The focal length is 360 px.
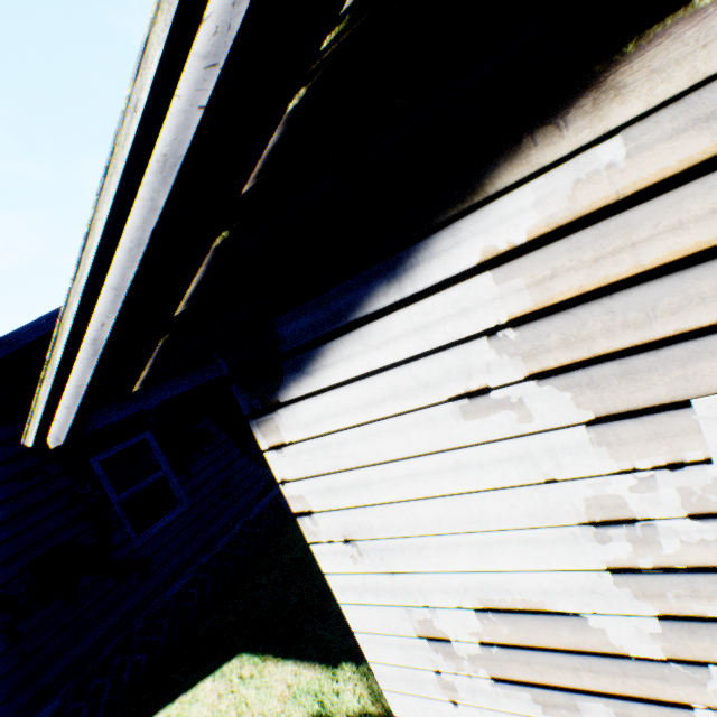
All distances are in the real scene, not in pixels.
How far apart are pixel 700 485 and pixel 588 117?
1.35 m

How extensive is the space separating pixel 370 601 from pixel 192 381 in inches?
88.4

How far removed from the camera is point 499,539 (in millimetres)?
1739

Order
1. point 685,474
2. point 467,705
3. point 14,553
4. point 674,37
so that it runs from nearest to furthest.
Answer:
point 674,37 < point 685,474 < point 467,705 < point 14,553

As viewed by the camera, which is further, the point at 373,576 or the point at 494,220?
the point at 373,576

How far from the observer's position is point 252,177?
1.75m

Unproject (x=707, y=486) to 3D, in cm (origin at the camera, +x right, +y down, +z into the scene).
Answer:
(127, 47, 131)

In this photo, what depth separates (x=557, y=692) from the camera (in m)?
1.85

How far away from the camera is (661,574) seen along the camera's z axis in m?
1.46

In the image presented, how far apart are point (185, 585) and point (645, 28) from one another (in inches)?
319

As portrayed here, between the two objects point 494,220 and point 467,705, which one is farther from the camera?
point 467,705

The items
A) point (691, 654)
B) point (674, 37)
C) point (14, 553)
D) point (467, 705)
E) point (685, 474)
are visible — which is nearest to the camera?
point (674, 37)

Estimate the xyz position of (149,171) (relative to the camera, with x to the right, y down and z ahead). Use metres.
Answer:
(-0.78, -0.69, 1.33)

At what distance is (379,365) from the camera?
175 cm

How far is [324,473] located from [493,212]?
161 cm

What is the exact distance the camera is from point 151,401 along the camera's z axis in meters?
2.85

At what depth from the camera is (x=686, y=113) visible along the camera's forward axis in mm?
1060

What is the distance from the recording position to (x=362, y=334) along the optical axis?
5.70 feet

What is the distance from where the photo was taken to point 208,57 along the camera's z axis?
110cm

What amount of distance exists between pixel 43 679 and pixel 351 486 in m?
5.66

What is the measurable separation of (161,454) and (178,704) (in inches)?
139

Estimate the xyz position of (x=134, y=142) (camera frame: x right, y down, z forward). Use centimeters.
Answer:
(-76, -73, 122)

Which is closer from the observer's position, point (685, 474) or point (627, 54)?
point (627, 54)
